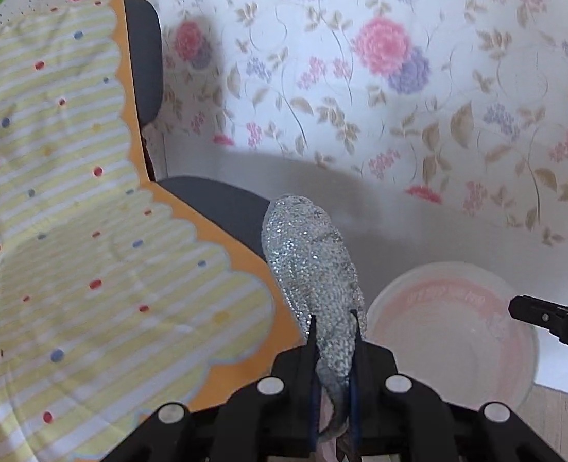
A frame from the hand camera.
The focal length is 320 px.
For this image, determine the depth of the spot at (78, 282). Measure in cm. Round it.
30 centimeters
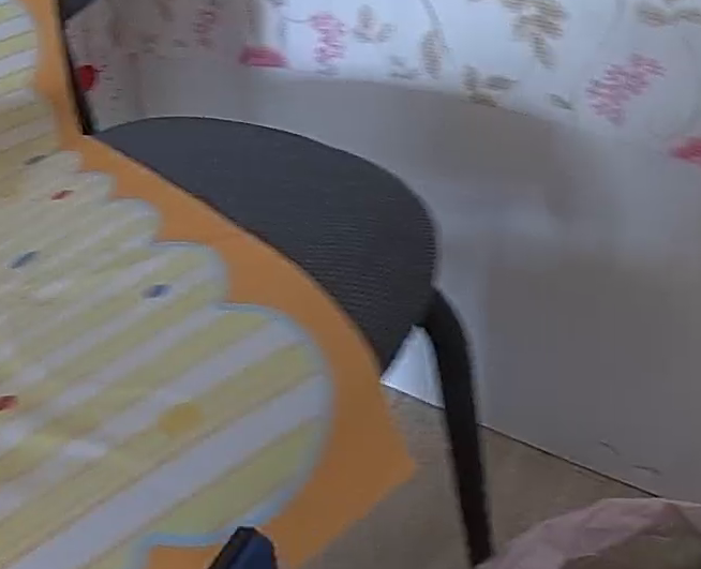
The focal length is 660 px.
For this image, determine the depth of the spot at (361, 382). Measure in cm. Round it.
24 centimeters
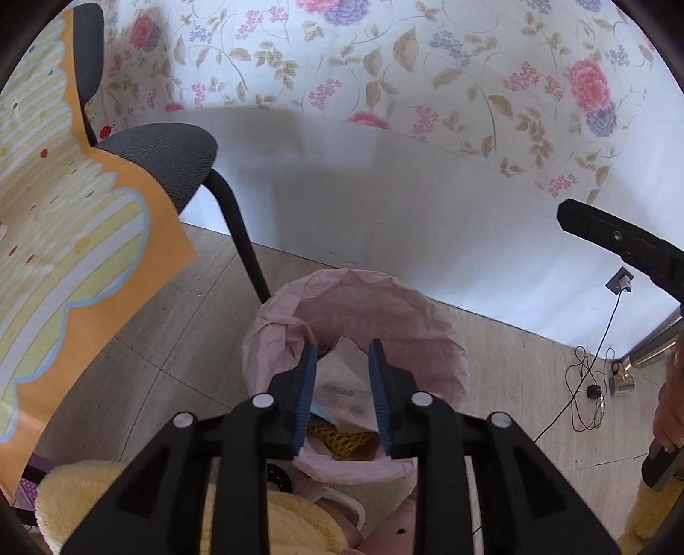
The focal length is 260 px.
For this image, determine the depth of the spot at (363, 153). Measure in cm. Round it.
47 centimeters
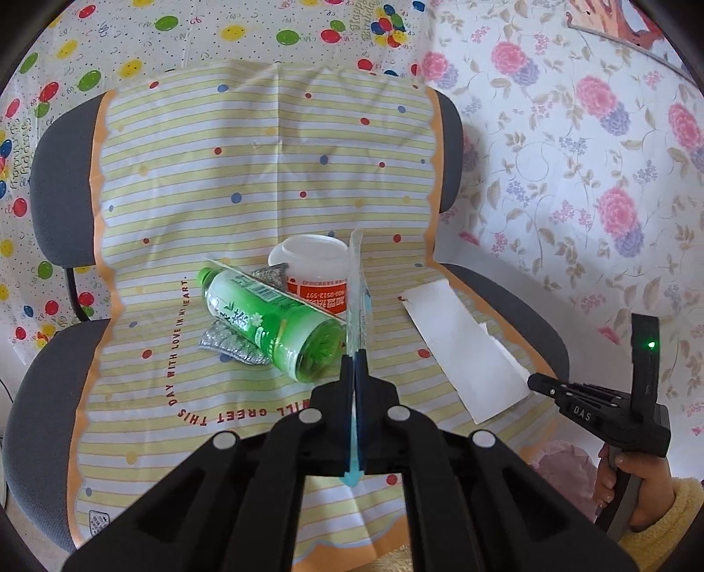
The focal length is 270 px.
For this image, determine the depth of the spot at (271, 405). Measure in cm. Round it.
23 centimeters
